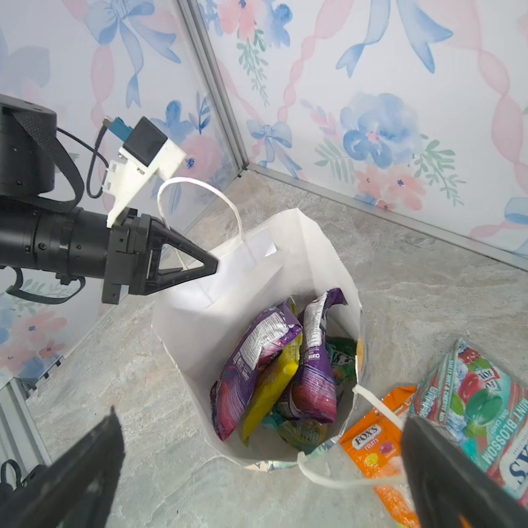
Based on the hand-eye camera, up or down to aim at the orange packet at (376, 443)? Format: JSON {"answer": "down"}
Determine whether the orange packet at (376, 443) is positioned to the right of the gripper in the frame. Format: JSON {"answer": true}
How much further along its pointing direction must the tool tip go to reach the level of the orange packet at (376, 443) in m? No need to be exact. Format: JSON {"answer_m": 0.18}
